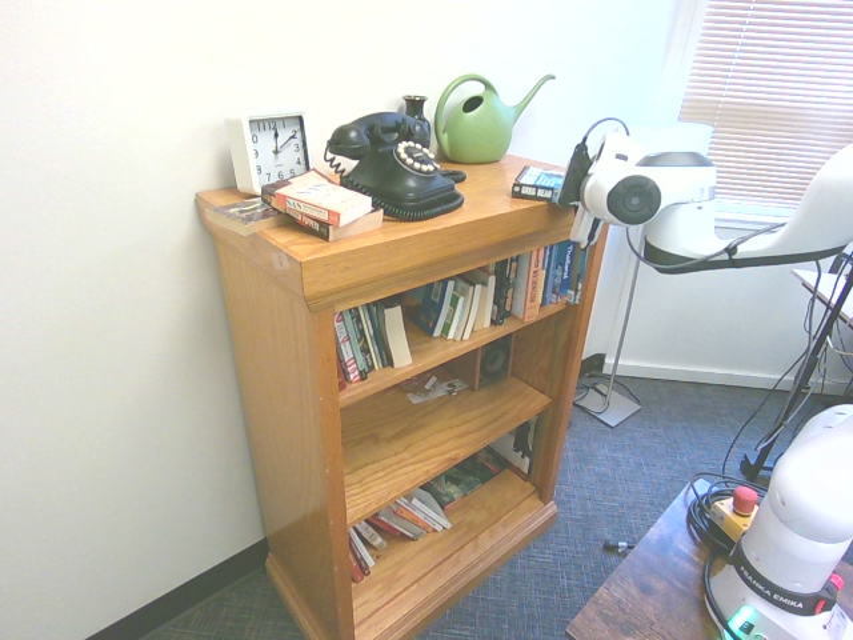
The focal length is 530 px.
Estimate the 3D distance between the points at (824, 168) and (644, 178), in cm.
19.6
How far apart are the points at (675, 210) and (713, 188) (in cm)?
6.0
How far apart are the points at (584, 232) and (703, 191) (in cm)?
21.0
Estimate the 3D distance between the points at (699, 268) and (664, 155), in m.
0.171
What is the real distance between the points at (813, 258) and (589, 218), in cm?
33.9
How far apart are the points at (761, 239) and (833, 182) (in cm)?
11.8
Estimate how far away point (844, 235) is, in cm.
61.0
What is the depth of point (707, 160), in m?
0.745
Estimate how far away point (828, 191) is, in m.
0.598
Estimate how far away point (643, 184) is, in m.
0.719
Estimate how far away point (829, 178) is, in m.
0.596
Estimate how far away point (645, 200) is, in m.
0.723
